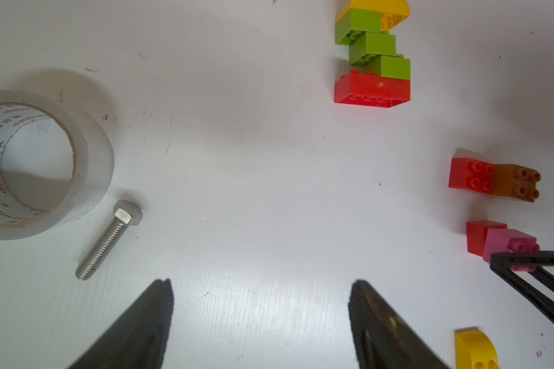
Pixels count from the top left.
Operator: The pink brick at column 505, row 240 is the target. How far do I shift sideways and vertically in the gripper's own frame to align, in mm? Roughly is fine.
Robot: 237 right and 93 down
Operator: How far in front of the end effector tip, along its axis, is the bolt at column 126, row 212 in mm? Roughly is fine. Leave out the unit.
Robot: 97
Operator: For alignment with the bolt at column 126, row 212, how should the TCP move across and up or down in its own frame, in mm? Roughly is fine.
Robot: 109 left and 44 down
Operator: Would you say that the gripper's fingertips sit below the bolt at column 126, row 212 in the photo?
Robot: yes
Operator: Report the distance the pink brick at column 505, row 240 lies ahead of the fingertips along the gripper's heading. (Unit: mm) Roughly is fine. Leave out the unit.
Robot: 117
